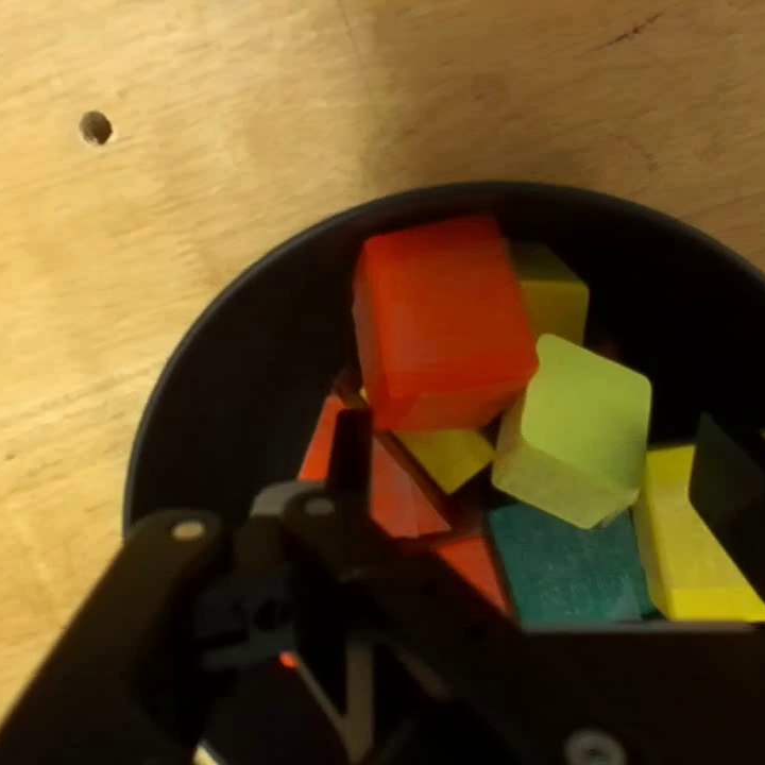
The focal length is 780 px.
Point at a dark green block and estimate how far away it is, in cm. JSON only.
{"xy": [573, 564], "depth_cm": 20.8}
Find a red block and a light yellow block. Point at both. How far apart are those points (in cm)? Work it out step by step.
Red block: pixel (448, 320), depth ≈ 16.9 cm
Light yellow block: pixel (583, 425), depth ≈ 17.4 cm
Difference across the image ≈ 3.8 cm
Depth difference = 17.4 - 16.9 = 0.5 cm
Straight-line distance = sqrt(difference across the image^2 + depth difference^2) = sqrt(3.8^2 + 0.5^2) = 3.8 cm
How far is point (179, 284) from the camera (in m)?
0.237
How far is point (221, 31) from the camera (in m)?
0.218
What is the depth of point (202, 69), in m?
0.221
